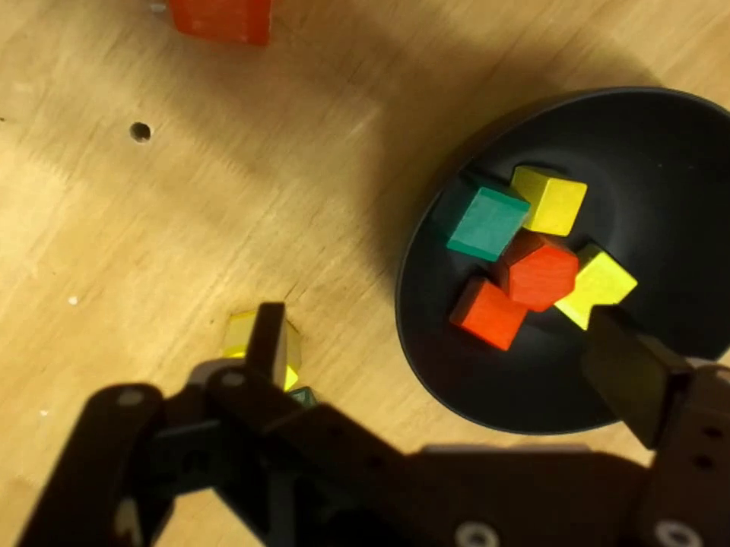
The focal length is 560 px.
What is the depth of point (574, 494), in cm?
8.6
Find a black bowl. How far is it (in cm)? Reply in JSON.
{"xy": [682, 213], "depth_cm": 27.2}
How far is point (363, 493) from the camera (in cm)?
7.8
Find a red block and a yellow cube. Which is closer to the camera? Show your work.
Red block: pixel (489, 316), depth ≈ 29.3 cm
Yellow cube: pixel (553, 194), depth ≈ 26.4 cm
Comparison: 26.4 < 29.3
Closer to the camera: yellow cube
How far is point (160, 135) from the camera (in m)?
0.265
